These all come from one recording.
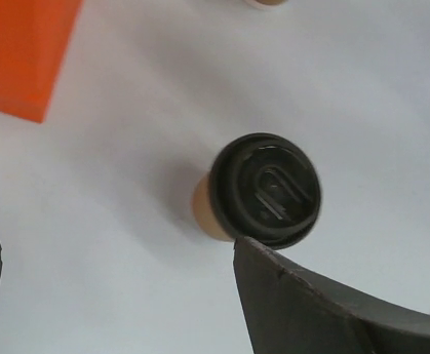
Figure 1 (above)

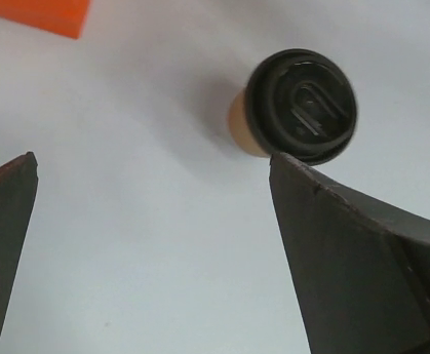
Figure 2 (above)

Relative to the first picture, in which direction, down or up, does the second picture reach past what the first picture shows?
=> down
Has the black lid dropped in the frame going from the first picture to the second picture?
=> no
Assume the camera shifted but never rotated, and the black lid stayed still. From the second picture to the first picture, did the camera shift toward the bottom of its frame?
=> no
